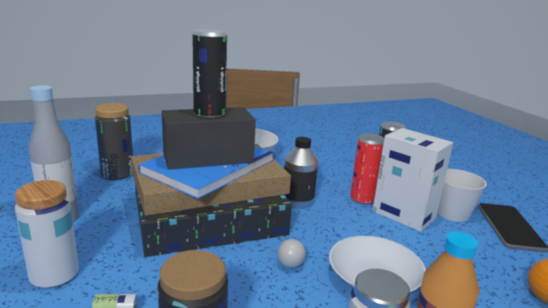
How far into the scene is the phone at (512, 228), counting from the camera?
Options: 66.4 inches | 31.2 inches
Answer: 31.2 inches
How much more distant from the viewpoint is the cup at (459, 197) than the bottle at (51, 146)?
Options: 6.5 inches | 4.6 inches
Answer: 4.6 inches
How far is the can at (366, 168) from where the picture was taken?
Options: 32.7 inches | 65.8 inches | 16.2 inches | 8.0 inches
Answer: 32.7 inches
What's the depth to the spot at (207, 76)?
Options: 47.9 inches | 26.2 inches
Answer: 26.2 inches
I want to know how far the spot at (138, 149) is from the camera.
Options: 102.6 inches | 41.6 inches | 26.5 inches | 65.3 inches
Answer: 41.6 inches
